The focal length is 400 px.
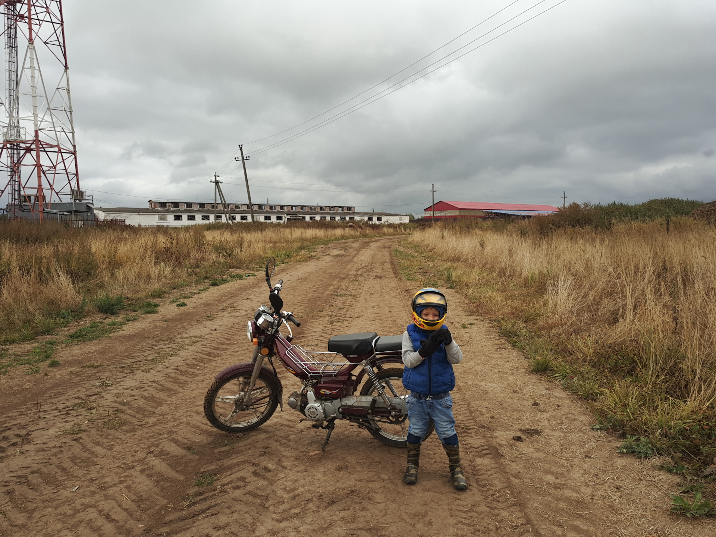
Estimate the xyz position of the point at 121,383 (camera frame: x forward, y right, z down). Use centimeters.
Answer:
(503, -297, 145)

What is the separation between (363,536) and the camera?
2533 millimetres

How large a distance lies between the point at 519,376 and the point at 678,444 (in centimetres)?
193

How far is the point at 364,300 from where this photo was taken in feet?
31.4

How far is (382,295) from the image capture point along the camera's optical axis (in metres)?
10.2

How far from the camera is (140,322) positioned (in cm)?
788

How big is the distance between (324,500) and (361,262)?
585 inches

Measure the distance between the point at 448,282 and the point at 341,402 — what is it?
865 centimetres

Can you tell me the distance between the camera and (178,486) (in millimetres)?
3092

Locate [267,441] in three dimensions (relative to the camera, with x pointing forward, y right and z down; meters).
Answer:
(3.76, -0.84, 1.62)

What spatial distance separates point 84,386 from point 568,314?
7008mm

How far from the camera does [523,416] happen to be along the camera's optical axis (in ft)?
13.5

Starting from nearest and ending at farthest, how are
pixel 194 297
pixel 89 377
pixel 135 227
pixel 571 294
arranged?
pixel 89 377
pixel 571 294
pixel 194 297
pixel 135 227

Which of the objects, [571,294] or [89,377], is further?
[571,294]

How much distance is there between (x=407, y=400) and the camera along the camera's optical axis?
10.9ft

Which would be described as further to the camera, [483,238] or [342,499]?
[483,238]

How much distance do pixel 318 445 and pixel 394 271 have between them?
11244 mm

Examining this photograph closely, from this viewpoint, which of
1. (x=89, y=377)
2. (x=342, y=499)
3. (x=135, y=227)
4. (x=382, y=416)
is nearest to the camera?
(x=342, y=499)

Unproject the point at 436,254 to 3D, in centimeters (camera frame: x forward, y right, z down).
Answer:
(1931, 376, -65)

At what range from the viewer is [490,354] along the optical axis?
597cm

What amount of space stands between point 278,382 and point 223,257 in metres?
12.8

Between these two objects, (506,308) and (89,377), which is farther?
(506,308)

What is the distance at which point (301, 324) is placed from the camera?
7.56 meters
